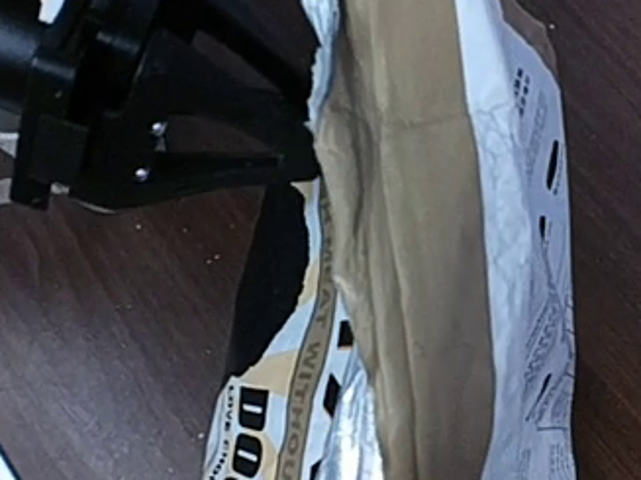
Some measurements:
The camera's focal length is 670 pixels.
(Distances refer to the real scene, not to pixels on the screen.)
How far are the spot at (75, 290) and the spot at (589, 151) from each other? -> 355 millimetres
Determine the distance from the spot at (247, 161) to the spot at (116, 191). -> 47 millimetres
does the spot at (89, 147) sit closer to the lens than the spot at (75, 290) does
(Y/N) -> Y
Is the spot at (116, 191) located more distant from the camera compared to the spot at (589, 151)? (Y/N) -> N
